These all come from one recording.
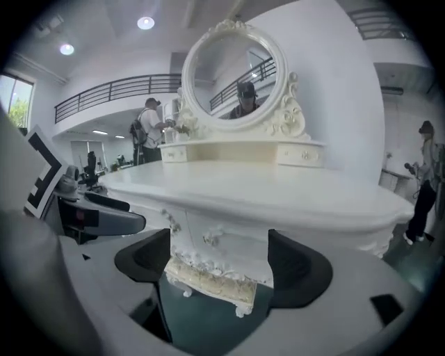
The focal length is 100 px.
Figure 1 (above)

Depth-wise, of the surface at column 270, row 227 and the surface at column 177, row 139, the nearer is the surface at column 270, row 227.
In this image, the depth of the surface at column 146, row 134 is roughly 1.49 metres.
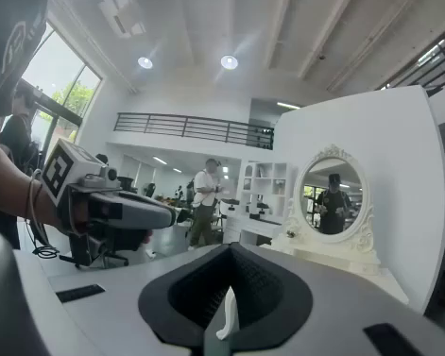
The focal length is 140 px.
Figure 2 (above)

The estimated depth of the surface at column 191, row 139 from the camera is 4.50 metres.
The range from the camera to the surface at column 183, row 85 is 4.85 metres.
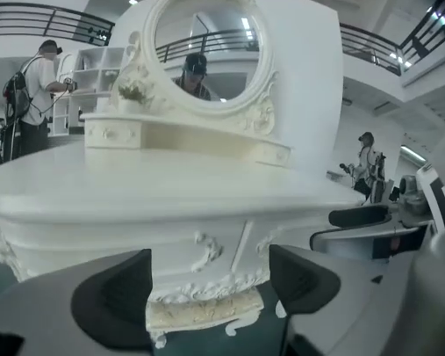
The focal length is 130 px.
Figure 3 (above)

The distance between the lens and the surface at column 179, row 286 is 0.15 metres.
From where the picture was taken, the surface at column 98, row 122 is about 0.26 metres away.
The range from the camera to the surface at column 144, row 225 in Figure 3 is 0.10 metres.
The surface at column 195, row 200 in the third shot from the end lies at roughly 0.12 metres from the camera.
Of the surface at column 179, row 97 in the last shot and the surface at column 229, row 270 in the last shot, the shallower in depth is the surface at column 229, row 270 in the last shot.
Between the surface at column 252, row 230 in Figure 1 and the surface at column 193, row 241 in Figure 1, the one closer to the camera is the surface at column 252, row 230 in Figure 1.
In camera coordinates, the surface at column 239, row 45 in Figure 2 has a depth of 3.57 metres.
